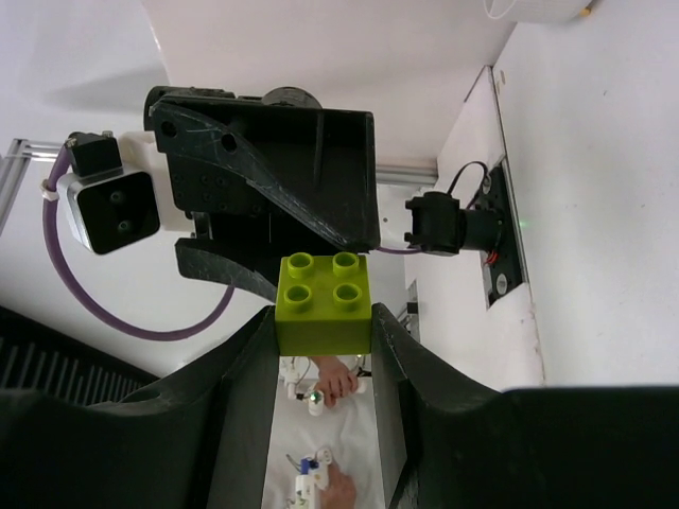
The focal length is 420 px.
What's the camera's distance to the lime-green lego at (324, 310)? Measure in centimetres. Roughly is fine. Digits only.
14
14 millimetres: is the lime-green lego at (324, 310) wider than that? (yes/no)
yes
